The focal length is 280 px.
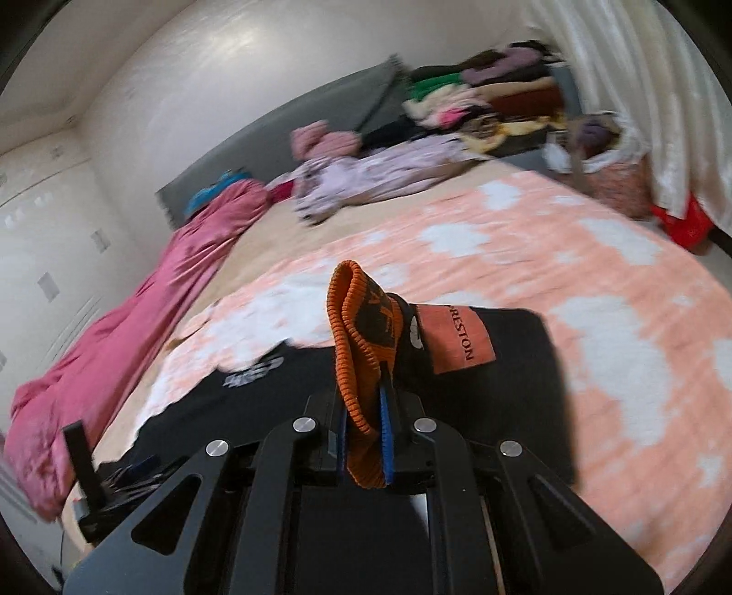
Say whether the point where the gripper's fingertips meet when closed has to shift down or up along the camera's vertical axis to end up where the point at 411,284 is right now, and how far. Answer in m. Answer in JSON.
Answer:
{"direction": "up", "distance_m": 0.059}

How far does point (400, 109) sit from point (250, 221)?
4.062ft

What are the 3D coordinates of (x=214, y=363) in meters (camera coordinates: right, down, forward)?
(-0.269, 0.113, 0.446)

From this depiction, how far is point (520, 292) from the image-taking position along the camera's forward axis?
0.928ft

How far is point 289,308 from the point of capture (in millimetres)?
477

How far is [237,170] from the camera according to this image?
1.741m

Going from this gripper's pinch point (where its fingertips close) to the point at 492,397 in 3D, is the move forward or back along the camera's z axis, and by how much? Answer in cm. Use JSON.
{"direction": "forward", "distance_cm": 4.9}

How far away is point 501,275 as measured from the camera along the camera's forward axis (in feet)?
1.048

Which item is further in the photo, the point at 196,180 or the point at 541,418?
the point at 196,180

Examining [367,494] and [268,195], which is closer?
[367,494]

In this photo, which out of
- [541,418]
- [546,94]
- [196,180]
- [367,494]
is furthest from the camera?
[196,180]

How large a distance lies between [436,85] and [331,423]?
1.740 m

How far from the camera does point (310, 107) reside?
158.5 centimetres

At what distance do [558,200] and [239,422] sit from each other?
0.601m

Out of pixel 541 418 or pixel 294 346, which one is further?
pixel 294 346

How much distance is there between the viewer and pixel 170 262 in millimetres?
870

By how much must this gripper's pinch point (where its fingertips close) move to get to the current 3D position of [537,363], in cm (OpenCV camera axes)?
(13.0, 1.0, 4.9)

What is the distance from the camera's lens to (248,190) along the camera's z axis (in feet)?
4.860

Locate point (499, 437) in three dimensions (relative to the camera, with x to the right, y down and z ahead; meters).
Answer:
(0.090, 0.091, 0.155)

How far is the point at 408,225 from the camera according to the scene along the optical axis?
0.550 meters

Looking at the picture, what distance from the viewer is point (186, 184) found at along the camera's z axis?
1.793 metres

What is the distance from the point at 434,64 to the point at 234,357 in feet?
6.919

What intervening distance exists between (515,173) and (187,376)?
32.61 inches

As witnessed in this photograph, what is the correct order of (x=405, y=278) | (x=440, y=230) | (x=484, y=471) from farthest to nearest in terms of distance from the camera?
1. (x=440, y=230)
2. (x=405, y=278)
3. (x=484, y=471)

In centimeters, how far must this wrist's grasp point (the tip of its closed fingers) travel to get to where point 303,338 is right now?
27.6

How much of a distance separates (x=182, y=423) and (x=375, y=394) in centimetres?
39.1

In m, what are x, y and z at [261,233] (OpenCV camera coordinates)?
(-0.438, -0.287, 1.118)
